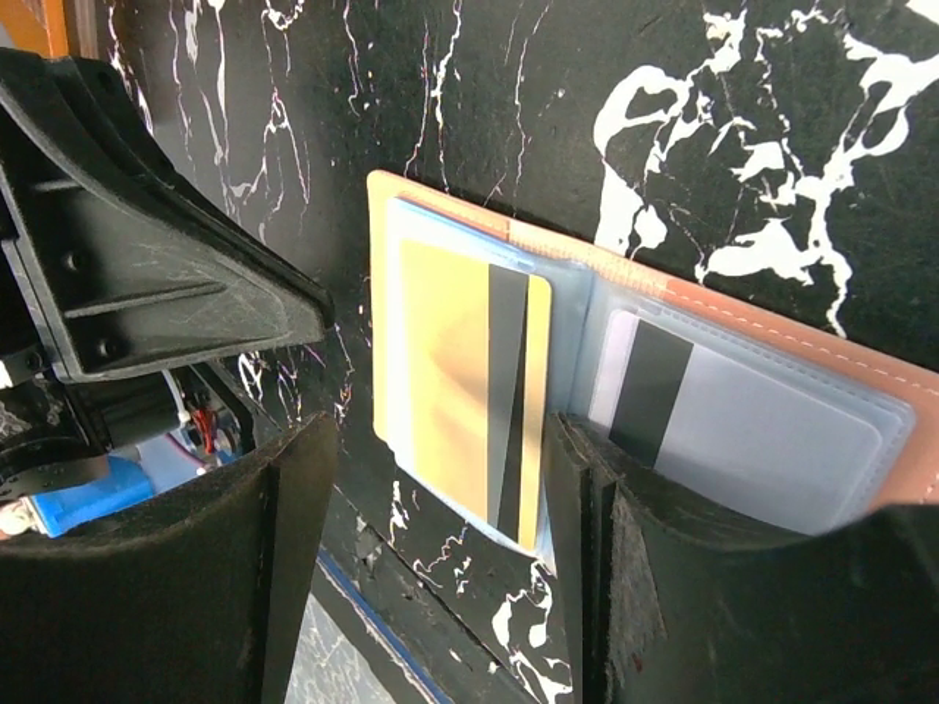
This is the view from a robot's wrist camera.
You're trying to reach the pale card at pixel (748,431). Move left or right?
right
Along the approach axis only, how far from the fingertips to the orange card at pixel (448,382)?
~0.9 inches
